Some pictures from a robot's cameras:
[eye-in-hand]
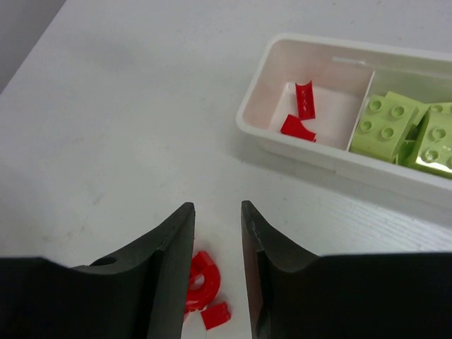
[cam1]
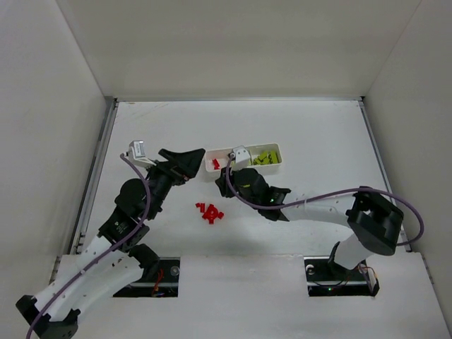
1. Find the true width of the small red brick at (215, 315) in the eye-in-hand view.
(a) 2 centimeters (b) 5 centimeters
a
